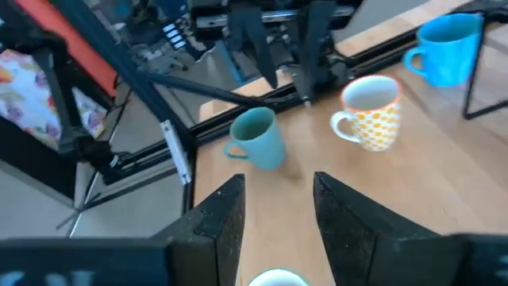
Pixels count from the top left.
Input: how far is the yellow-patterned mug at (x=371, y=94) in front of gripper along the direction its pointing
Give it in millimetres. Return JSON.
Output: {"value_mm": 322}
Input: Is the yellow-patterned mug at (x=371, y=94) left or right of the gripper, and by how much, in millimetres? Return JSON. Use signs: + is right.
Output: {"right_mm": 180}
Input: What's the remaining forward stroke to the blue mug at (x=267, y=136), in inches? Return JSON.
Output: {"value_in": 13.0}
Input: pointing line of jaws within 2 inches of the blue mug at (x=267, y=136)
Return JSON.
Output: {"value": false}
